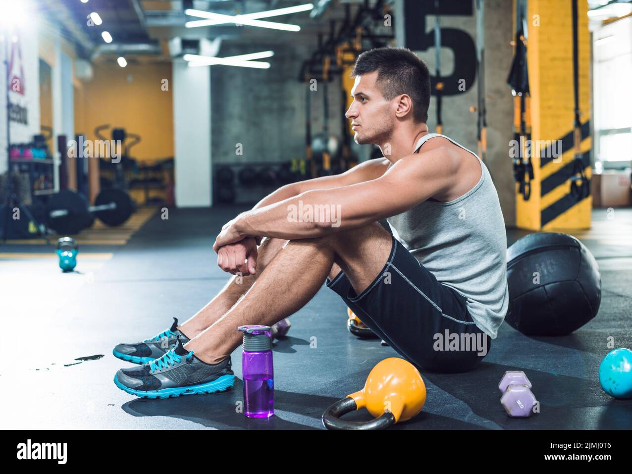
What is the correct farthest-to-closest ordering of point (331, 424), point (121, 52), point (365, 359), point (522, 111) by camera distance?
point (121, 52) → point (522, 111) → point (365, 359) → point (331, 424)

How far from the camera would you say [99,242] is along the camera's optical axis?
679cm

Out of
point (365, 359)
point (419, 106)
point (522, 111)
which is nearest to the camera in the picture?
point (419, 106)

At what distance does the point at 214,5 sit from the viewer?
849 centimetres

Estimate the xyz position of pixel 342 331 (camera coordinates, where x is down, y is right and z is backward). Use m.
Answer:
(0.40, 0.11, -2.83)

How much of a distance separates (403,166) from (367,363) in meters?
0.84

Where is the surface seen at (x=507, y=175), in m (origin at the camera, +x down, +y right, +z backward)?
(-0.71, 2.21, -7.67)

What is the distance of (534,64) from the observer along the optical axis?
716cm

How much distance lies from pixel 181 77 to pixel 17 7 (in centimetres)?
516

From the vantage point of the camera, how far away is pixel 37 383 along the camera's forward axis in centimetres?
206

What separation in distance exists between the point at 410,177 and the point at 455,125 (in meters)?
6.07

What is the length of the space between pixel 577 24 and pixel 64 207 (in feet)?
17.3

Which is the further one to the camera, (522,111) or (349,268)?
(522,111)

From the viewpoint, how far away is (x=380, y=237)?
174 centimetres

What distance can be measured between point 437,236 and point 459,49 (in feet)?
19.4

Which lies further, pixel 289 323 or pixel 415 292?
pixel 289 323

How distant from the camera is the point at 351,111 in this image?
6.25 feet

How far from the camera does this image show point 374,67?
1895mm

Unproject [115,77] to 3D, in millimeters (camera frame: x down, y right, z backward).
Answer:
(-3442, -4321, -14308)

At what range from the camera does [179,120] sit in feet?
43.0

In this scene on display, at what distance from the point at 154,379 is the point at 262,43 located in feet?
41.2

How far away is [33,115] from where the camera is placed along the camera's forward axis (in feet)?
29.5

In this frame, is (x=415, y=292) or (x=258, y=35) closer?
(x=415, y=292)
